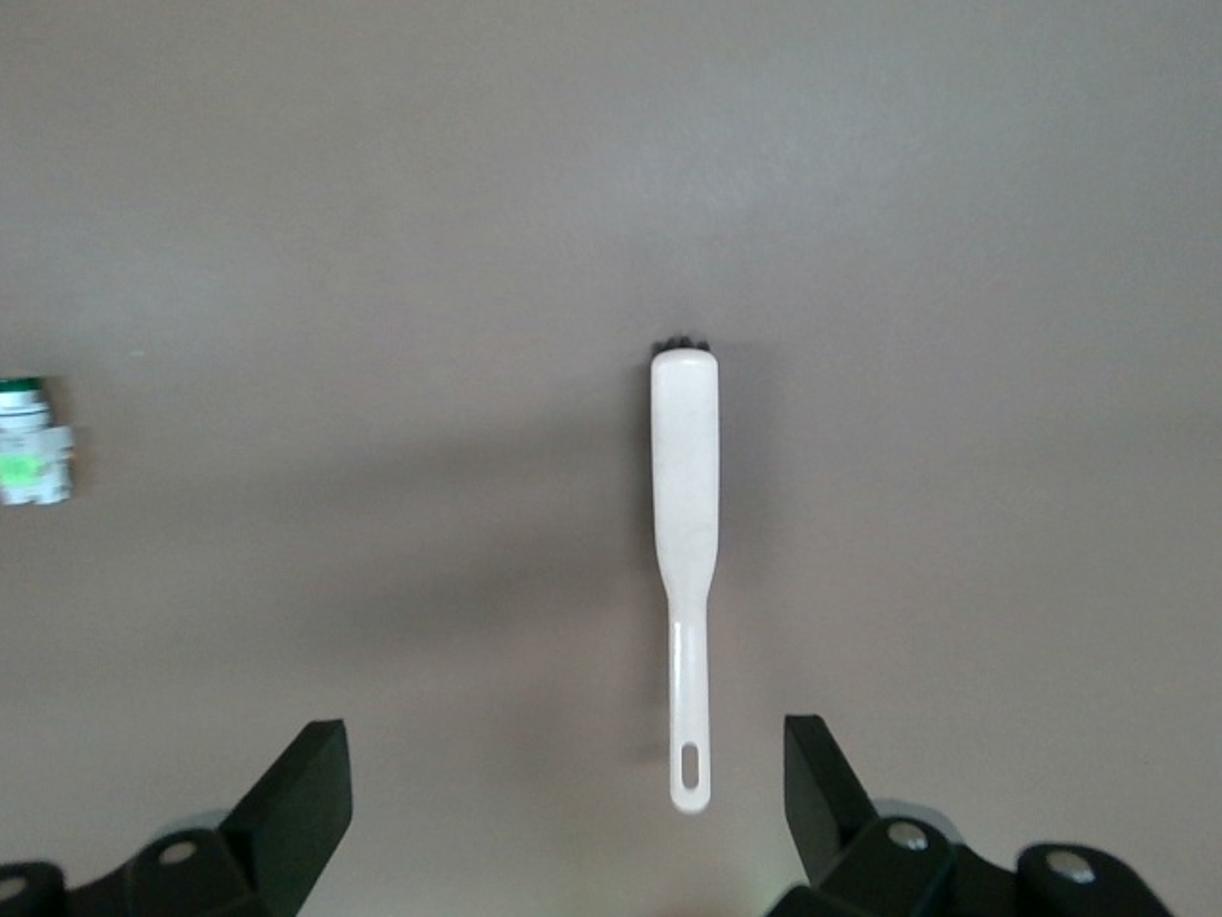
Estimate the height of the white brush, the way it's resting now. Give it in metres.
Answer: I'd say 0.042 metres.
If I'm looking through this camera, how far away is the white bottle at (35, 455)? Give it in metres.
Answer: The depth is 0.479 metres.
